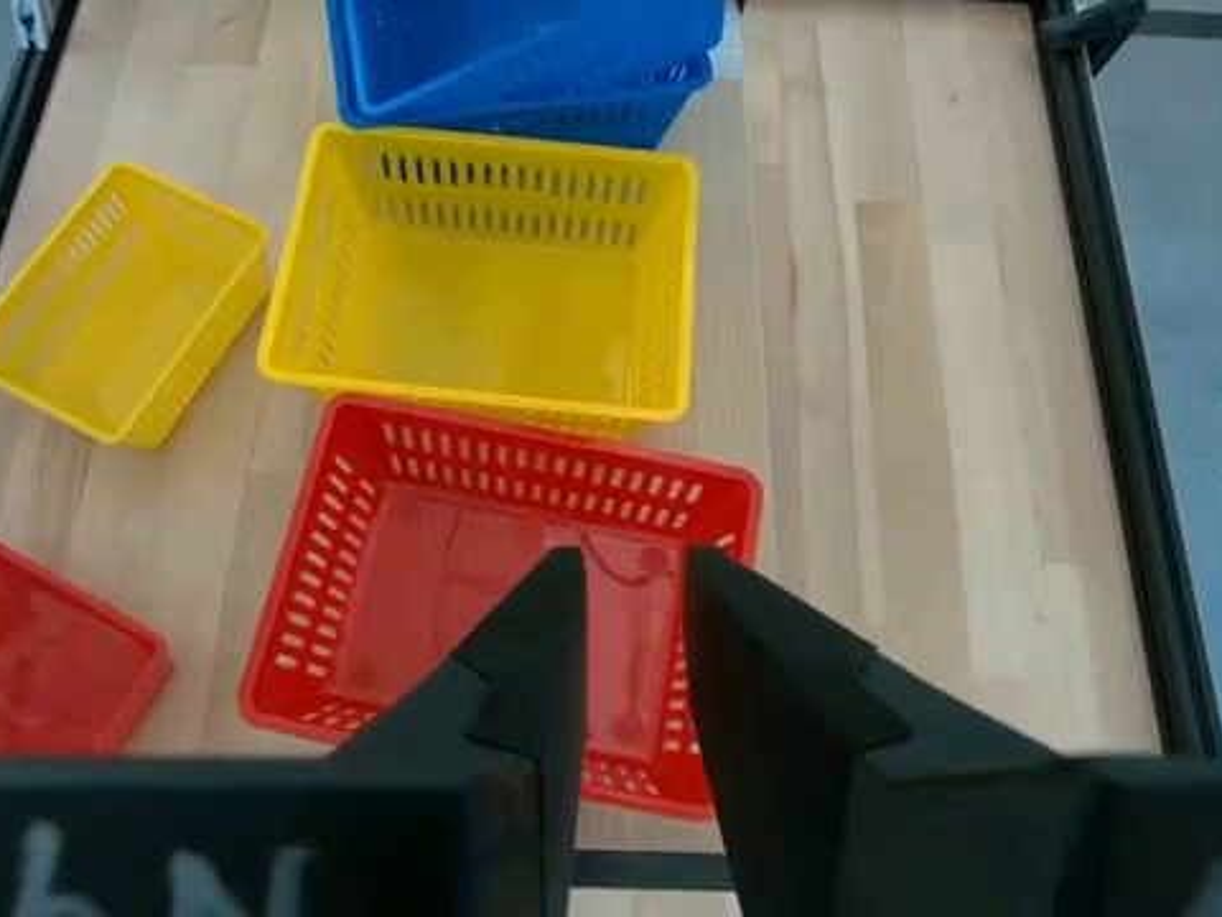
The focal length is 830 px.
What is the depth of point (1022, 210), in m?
0.563
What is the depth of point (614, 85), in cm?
34.3
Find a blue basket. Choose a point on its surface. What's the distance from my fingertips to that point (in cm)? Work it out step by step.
Where the fingertips would meet: at (616, 599), depth ≈ 10.9 cm
Blue basket: at (523, 57), depth ≈ 33.2 cm
Ahead = object depth - fingertip depth = 33.2 - 10.9 = 22.3 cm
Right of the fingertips ≈ -1.6 cm
Down from the fingertips ≈ -18.1 cm
Total distance = √(ahead² + right² + down²) = √(22.3² + (-1.6)² + (-18.1)²) = 28.8 cm
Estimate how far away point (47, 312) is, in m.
0.491
